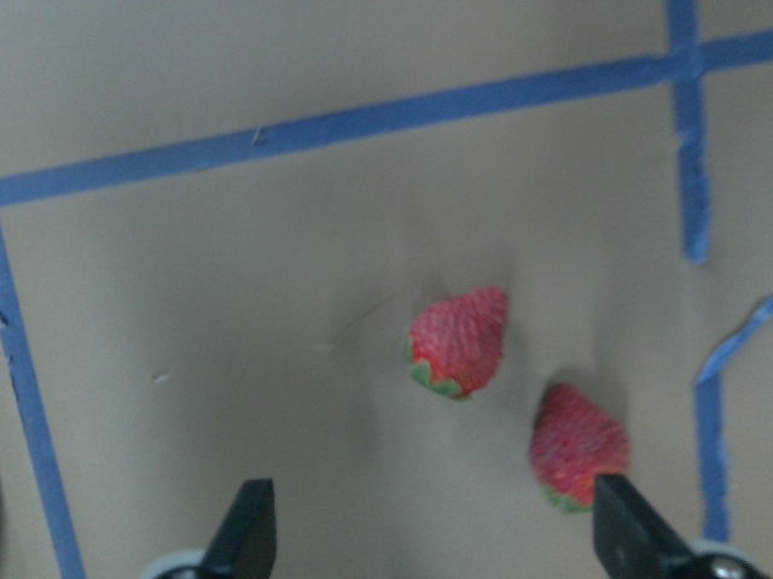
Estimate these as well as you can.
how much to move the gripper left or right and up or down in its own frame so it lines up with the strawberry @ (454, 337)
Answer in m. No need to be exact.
It's 0.01 meters right and 0.04 meters up in the gripper's frame.
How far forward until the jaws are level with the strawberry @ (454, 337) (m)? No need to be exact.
Around 0.02 meters forward.
